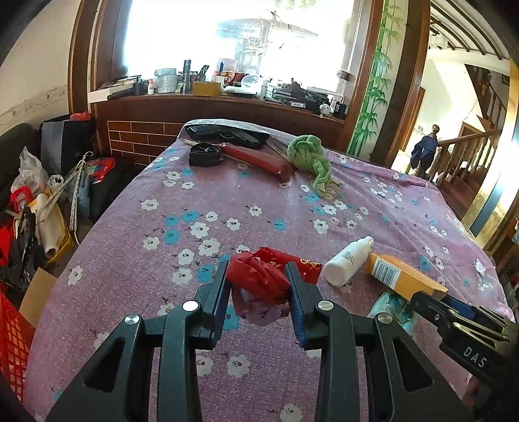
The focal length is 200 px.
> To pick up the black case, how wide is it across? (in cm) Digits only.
6.2
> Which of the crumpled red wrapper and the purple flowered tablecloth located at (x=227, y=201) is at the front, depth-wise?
crumpled red wrapper
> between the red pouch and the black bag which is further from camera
black bag
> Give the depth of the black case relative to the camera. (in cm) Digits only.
34.4
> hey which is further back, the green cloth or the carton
green cloth
